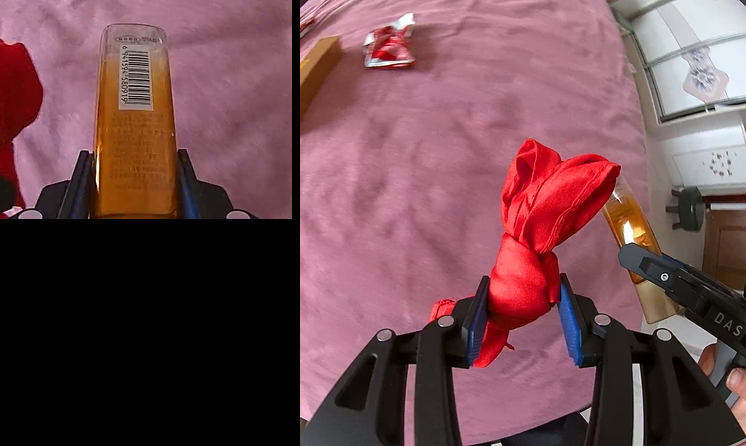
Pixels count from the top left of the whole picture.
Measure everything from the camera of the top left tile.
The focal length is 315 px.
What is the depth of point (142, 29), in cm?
13.5
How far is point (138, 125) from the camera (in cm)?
10.8
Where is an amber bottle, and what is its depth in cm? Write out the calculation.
Position in the image: (136, 125)
Endpoints: (94, 176), (178, 174)
Apparent span = √((178 - 94)² + (176 - 174)²) = 84 px
True span ≈ 2.7 cm
Distance = focal length · true span / apparent span = 315 · 2.7 / 84 = 10.1 cm
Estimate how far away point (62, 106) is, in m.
0.251
